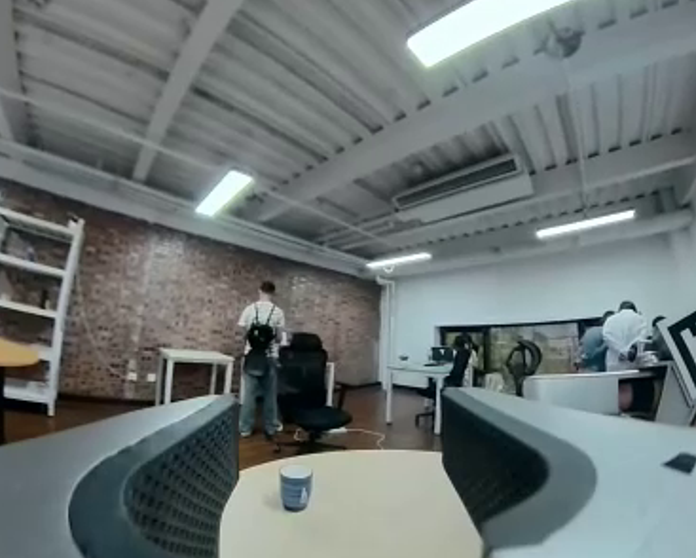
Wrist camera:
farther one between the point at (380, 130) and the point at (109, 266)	The point at (109, 266)
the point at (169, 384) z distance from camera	2.93m
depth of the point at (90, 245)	2.82m
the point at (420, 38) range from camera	1.00m
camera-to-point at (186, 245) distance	3.78m
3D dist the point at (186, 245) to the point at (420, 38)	3.89m
